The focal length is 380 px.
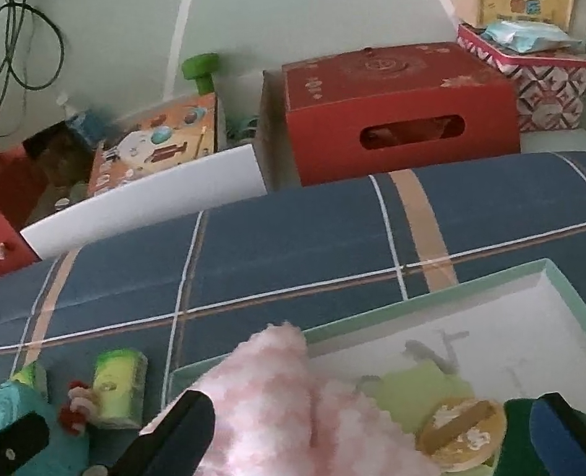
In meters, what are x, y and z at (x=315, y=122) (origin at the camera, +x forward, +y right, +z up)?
(0.492, 0.026, 0.154)

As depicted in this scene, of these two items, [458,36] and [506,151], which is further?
[458,36]

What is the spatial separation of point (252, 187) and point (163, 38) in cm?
40.7

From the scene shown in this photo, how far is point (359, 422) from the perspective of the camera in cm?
17.5

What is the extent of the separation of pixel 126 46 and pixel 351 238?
61.2 cm

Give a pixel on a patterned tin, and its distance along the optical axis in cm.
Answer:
(542,69), 48.2 cm

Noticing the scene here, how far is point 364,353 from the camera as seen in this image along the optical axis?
0.256 metres

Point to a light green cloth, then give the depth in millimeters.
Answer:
[412,391], 214 millimeters

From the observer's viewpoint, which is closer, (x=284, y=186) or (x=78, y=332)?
(x=78, y=332)

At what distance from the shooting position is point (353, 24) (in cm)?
63.4

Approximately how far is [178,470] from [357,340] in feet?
0.649

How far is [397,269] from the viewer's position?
0.310 meters

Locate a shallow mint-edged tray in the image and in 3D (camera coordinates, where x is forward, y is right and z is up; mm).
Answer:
[568, 294], at (220, 196, -37)

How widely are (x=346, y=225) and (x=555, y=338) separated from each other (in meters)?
0.217

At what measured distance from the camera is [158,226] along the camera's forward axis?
0.452 meters

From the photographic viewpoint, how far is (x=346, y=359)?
25.7cm

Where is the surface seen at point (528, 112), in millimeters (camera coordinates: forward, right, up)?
(539, 389, 231)

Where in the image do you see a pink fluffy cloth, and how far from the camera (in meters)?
[293, 441], 0.159 meters

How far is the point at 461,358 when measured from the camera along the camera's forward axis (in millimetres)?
234

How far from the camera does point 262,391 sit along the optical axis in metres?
0.169

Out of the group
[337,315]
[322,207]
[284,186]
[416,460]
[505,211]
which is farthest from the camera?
[284,186]
